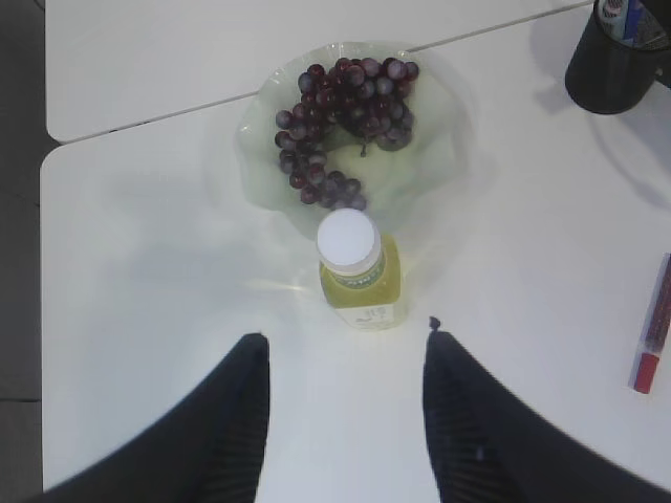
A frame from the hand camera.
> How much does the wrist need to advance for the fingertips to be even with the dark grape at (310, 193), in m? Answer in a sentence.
In the pointing direction, the distance still to close between the jaws and the dark grape at (310, 193) is 0.410 meters.
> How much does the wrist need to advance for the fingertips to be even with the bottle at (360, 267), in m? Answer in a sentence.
In the pointing direction, the distance still to close between the jaws and the bottle at (360, 267) is 0.193 meters.
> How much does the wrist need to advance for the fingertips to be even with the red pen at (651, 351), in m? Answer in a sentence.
In the pointing direction, the distance still to close between the jaws and the red pen at (651, 351) is 0.292 meters.
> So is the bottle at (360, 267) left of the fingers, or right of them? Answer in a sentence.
Relative to the gripper, the bottle at (360, 267) is on the right.
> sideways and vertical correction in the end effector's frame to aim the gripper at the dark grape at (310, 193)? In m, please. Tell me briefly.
Go 0.031 meters to the left and 0.078 meters down.
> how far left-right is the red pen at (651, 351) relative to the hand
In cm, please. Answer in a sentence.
The side offset from the fingertips to the red pen at (651, 351) works out to 27.4 centimeters to the right.
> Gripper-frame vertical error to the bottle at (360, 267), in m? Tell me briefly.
Go 0.063 meters down.
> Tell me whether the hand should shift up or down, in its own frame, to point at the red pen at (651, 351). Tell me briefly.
Shift down.
